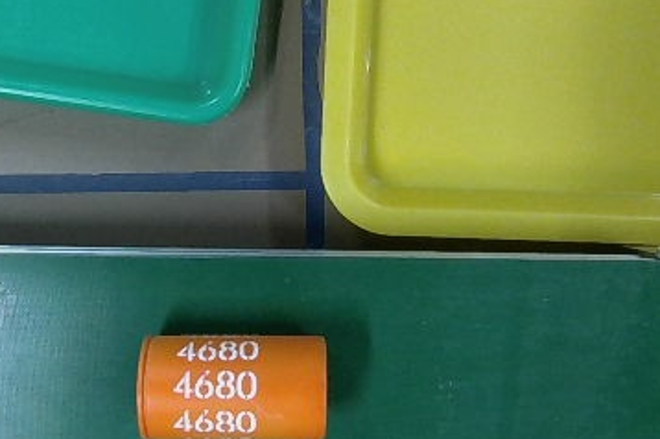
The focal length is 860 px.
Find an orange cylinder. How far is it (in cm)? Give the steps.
Position in the image: (209, 388)
Edges: (137, 388), (325, 388)
Size in the image = 325 - 137 = 188 px
Actual size ≈ 8.0 cm
Distance from the camera = focal length × actual size / size in the image = 860 × 8.0 / 188 = 36.6 cm
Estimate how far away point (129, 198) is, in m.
0.458
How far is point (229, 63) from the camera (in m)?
0.427
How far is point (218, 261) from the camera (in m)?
0.392
